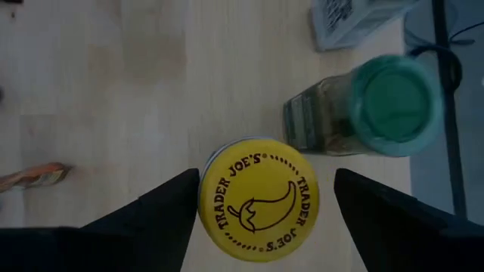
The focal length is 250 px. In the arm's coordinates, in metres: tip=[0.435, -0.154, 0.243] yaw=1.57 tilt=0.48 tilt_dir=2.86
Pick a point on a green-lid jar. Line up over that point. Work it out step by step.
Green-lid jar: at (393, 99)
Going straight down, the gripper lands at: (268, 178)
Offset right in the picture ≈ 0.054 m
Offset up in the picture ≈ 0.035 m
Picture right, in the arm's axes = (cos(yaw), sin(yaw)) = (cos(1.57), sin(1.57)) = (0.001, 1.000)
Picture up, in the arm's axes = (-sin(yaw), cos(yaw)) = (-1.000, 0.001)
Move = offset right × picture right + offset up × picture up = 0.054 × (0.001, 1.000) + 0.035 × (-1.000, 0.001) = (-0.035, 0.054) m
Goal = tip + move = (0.435, -0.154) + (-0.035, 0.054) = (0.400, -0.100) m
Distance to move = √((-0.035)² + 0.054²) = 0.064 m
Lined up before the move (within 0.02 m)? 0.064 ≥ 0.02, so no
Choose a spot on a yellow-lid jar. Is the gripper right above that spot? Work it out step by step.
Yellow-lid jar: at (259, 198)
Going straight down, the gripper lands at: (268, 178)
Offset right in the picture ≈ -0.007 m
Offset up in the picture ≈ -0.006 m
Picture right, in the arm's axes = (cos(yaw), sin(yaw)) = (cos(1.57), sin(1.57)) = (0.001, 1.000)
Picture up, in the arm's axes = (-sin(yaw), cos(yaw)) = (-1.000, 0.001)
Move = offset right × picture right + offset up × picture up = -0.007 × (0.001, 1.000) + (-0.006) × (-1.000, 0.001) = (0.006, -0.007) m
Goal = tip + move = (0.435, -0.154) + (0.006, -0.007) = (0.441, -0.161) m
Distance to move = √(0.006² + (-0.007)²) = 0.009 m
Lined up (within 0.02 m)? 0.009 < 0.02, so yes
